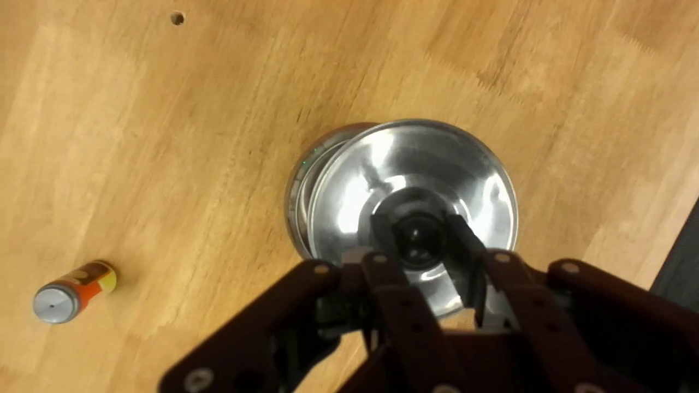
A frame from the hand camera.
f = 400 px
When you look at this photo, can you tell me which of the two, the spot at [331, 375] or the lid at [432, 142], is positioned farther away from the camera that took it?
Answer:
spot at [331, 375]
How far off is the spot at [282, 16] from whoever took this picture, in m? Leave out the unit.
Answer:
0.297
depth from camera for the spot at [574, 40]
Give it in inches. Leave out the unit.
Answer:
12.4
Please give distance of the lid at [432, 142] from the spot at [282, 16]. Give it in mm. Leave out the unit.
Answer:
185
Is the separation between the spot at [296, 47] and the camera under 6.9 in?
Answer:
nope
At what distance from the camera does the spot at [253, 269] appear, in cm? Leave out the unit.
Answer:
32.2
